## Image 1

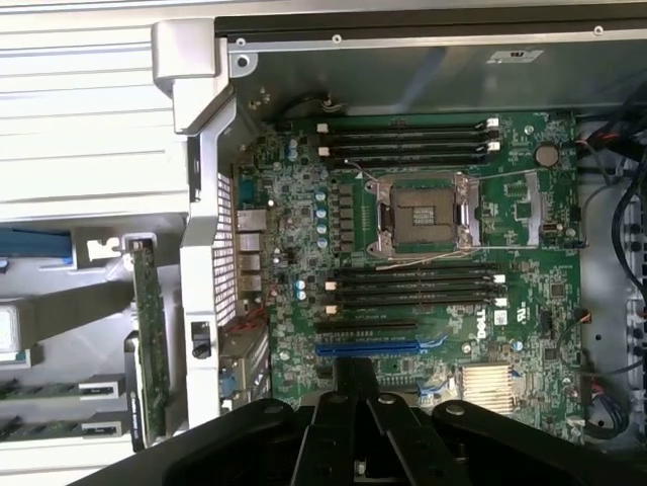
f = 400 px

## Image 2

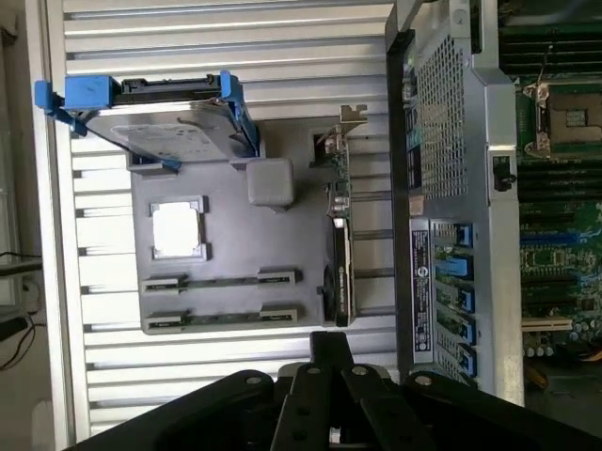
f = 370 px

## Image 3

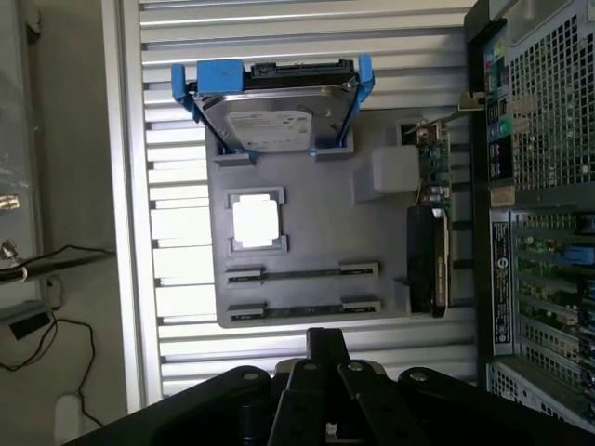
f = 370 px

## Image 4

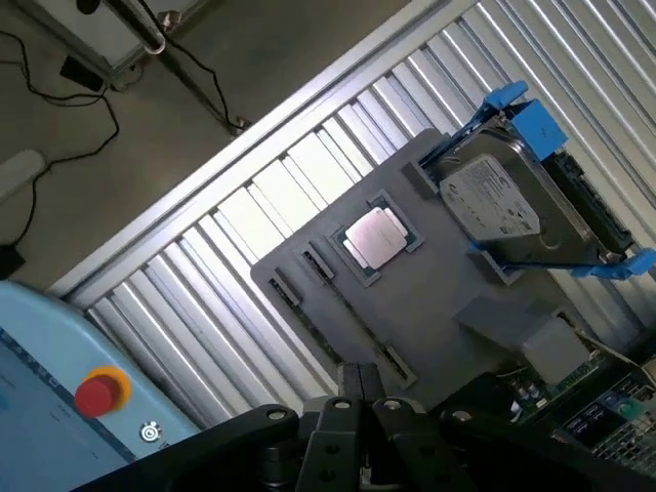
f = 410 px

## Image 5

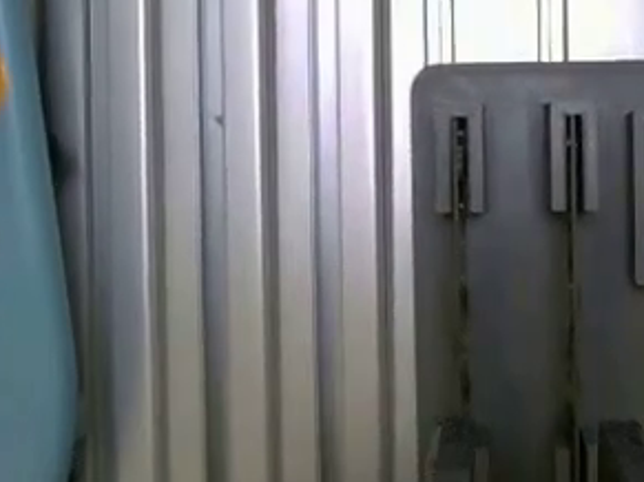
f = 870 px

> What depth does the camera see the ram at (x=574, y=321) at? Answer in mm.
286
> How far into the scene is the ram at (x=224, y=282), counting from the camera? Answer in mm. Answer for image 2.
367
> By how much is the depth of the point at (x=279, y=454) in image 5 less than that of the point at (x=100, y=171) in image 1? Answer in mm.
60
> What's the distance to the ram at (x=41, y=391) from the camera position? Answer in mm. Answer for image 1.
364
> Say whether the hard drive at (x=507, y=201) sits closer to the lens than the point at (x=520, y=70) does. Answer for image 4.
yes
